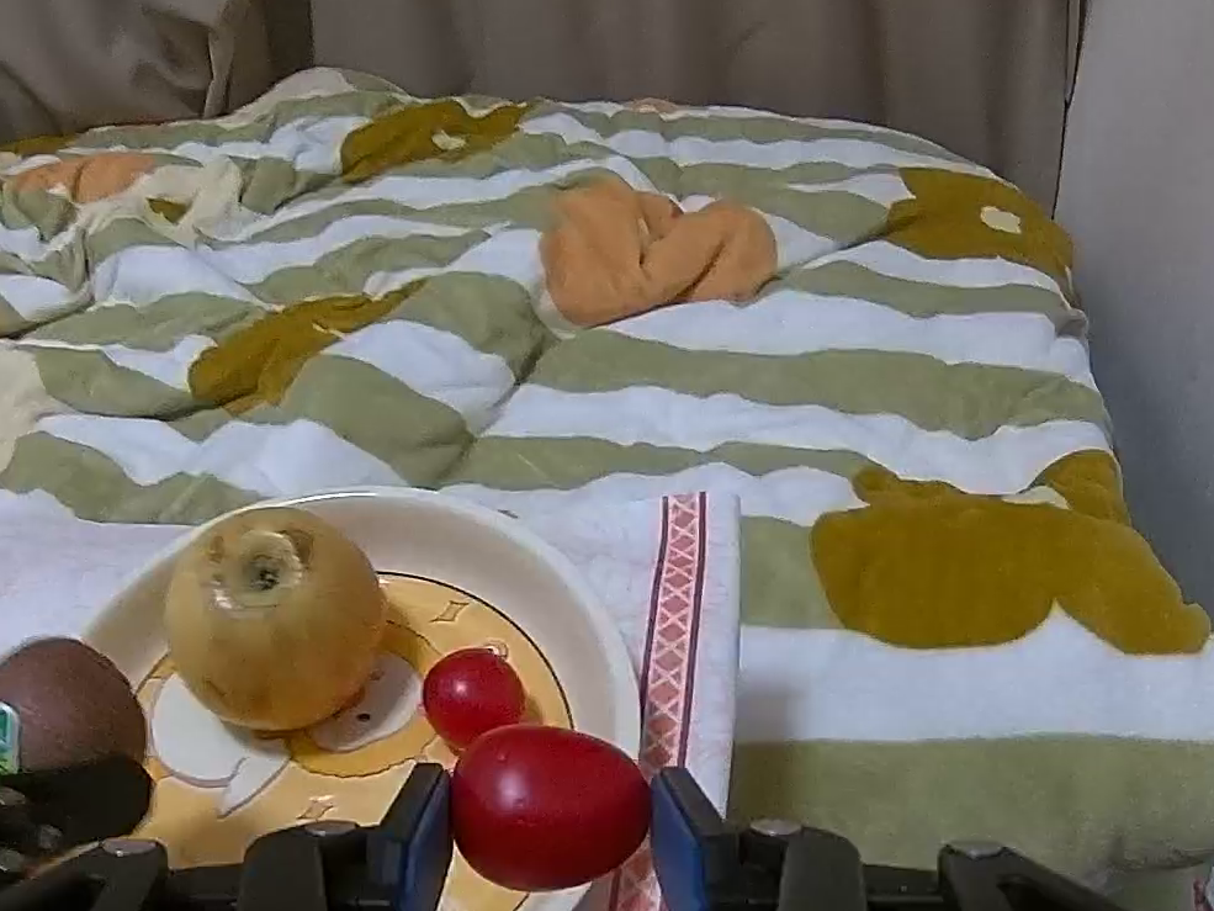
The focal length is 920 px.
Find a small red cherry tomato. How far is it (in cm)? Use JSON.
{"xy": [549, 810], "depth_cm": 13.5}
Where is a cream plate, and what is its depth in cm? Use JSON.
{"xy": [467, 576], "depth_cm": 32.6}
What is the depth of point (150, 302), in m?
0.839
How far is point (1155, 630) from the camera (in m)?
0.385
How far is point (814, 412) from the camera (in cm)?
66.5
